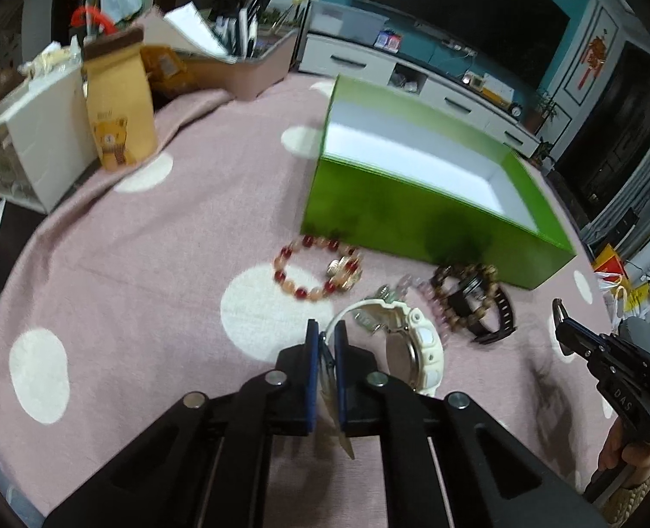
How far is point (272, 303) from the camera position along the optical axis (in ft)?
0.546

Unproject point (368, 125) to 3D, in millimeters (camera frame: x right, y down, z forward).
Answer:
(58, -183, 312)

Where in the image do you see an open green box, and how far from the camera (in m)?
(411, 219), 0.178 m

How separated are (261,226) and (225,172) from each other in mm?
74

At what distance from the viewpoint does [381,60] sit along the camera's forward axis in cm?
131.6

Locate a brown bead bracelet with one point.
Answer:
(467,288)

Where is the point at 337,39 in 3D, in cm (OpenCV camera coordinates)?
(8.2, -141.1, 121.4)

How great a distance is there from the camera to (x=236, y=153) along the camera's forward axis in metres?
0.241

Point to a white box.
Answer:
(37,138)

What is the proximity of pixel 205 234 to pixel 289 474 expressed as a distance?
170 mm

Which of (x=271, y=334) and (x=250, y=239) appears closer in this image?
(x=271, y=334)

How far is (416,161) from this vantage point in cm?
31.4

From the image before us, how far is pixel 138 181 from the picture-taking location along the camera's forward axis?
0.192 metres

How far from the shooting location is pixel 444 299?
0.634 feet

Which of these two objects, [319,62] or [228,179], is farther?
[319,62]

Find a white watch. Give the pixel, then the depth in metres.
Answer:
(407, 344), 0.117 metres

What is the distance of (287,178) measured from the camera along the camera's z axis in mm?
236

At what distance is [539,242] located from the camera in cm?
17.6

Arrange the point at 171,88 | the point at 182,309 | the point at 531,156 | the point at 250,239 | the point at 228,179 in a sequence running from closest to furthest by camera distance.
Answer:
the point at 182,309, the point at 250,239, the point at 228,179, the point at 171,88, the point at 531,156

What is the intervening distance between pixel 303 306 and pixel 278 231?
6.3 cm

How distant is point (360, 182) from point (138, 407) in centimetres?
19.2

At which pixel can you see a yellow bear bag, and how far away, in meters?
(118, 116), 0.152 meters
